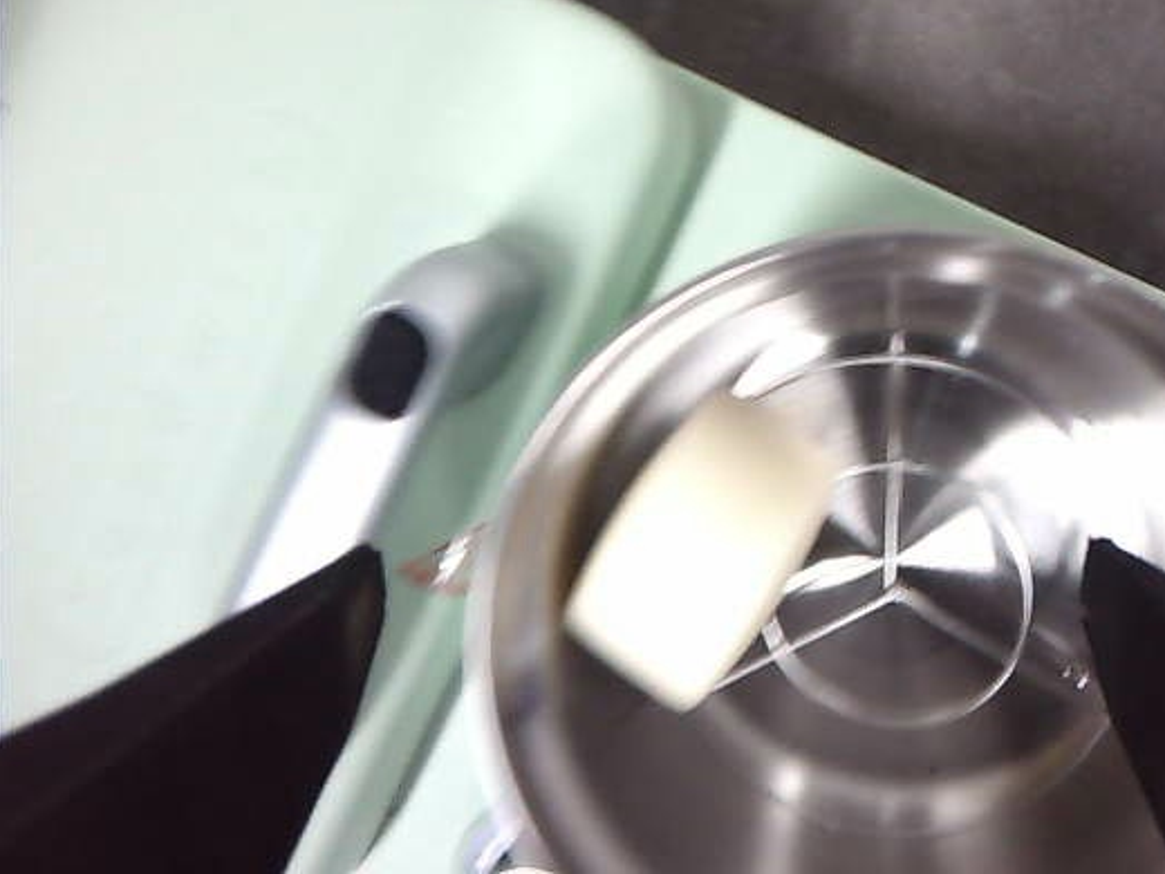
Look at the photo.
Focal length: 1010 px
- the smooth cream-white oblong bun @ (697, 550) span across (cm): 3.6
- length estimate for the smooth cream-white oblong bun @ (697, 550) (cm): 6.1
